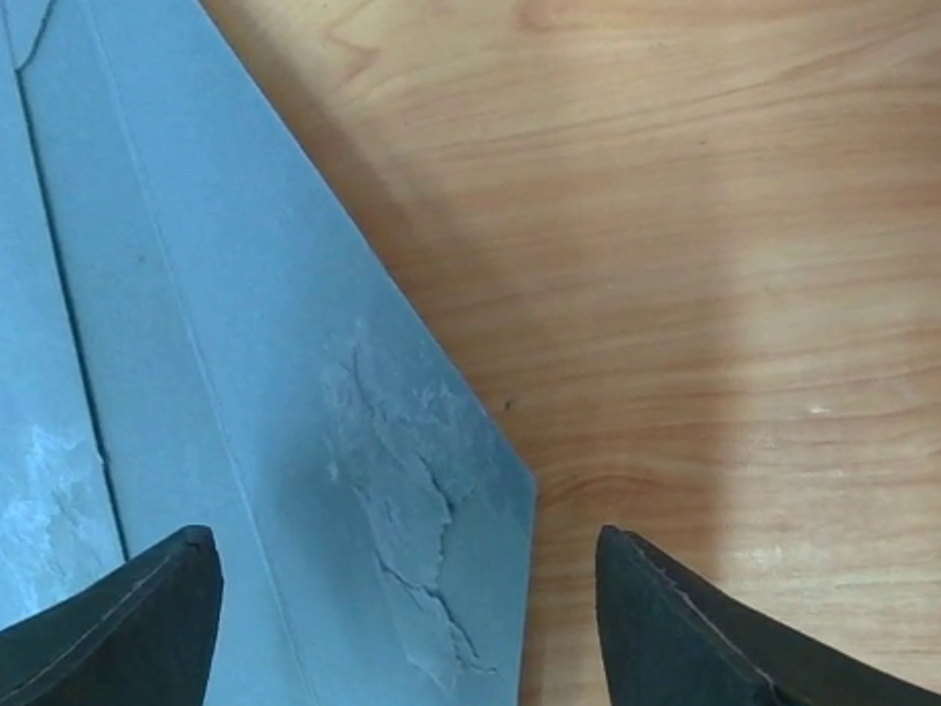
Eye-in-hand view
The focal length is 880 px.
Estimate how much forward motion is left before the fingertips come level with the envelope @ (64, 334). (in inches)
Approximately 1.7 in.
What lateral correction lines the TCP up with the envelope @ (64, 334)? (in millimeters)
Around 61 mm to the left.
